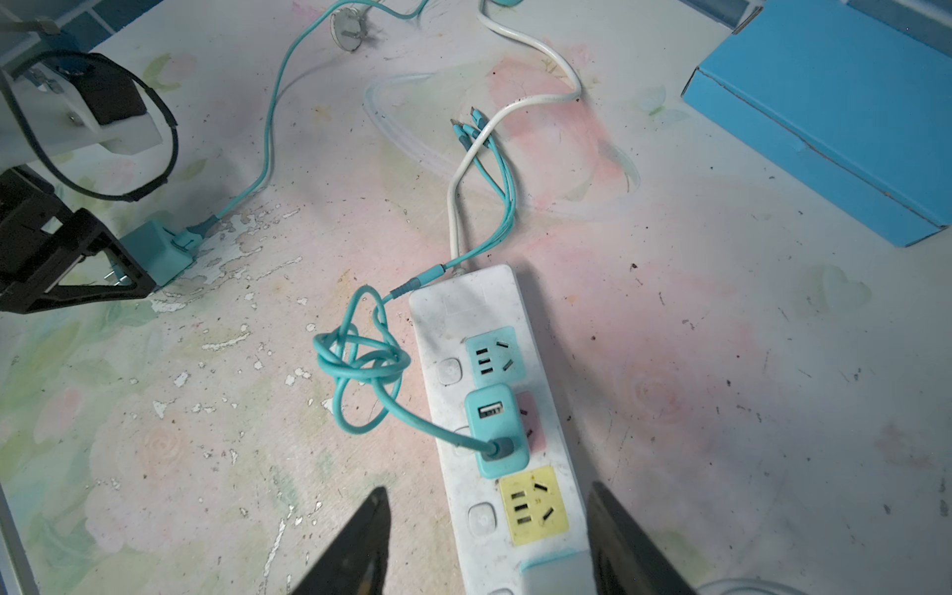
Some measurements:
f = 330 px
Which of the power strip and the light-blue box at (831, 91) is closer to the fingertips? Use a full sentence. Comparing the light-blue box with the power strip, the fingertips are nearer to the power strip.
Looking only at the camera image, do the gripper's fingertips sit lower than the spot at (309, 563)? No.
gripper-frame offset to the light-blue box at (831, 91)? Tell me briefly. Move 0.268 m right, 0.113 m up and 0.241 m forward.
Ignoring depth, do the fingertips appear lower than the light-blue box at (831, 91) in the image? Yes.
